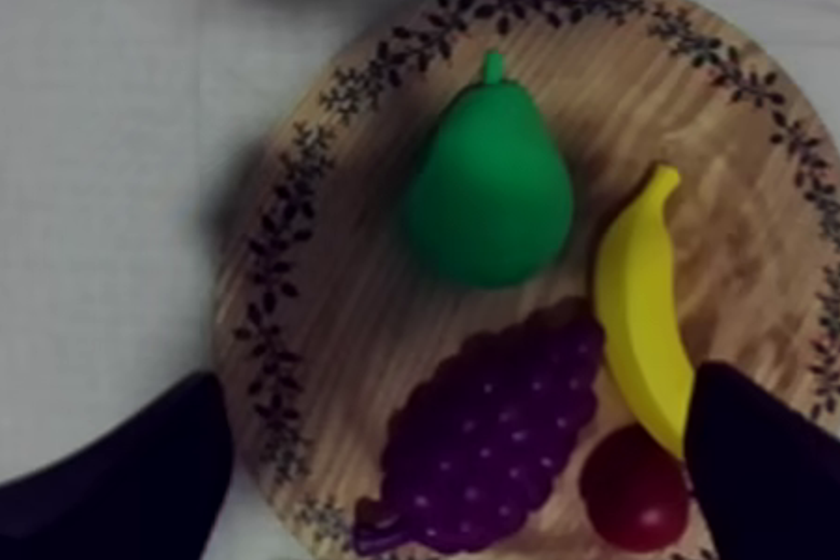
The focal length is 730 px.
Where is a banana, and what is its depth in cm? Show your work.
Location: (644, 314)
Endpoints: (634, 200), (650, 433)
Span in the image = √((650 - 634)² + (433 - 200)²) = 234 px
Actual span ≈ 9.8 cm
Distance = focal length · actual span / span in the image = 730 · 9.8 / 234 = 30.6 cm
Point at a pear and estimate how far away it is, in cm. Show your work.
Location: (488, 193)
Endpoints: (453, 281), (538, 110)
Span in the image = √((538 - 453)² + (281 - 110)²) = 191 px
Actual span ≈ 7.0 cm
Distance = focal length · actual span / span in the image = 730 · 7.0 / 191 = 26.8 cm
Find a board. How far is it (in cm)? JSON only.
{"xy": [740, 155], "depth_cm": 31.6}
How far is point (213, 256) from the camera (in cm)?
27.9
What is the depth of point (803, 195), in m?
0.32
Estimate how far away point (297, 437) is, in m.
0.28
